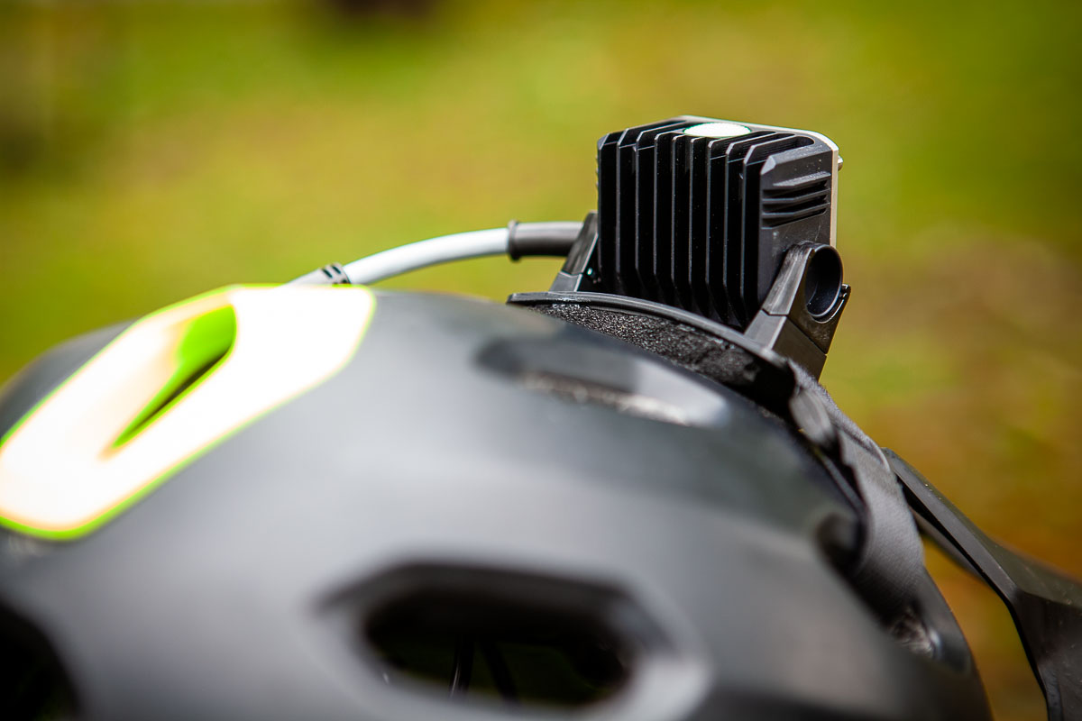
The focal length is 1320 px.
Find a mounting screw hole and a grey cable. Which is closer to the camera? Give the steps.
Mounting screw hole: at (822, 280), depth ~ 21.7 cm
Grey cable: at (466, 249), depth ~ 27.5 cm
Compare the depths: 21.7 < 27.5
Closer to the camera: mounting screw hole
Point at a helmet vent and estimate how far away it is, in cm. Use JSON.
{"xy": [502, 641], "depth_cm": 20.9}
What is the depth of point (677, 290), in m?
0.221
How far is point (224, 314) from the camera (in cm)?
19.6
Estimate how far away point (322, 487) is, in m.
0.165
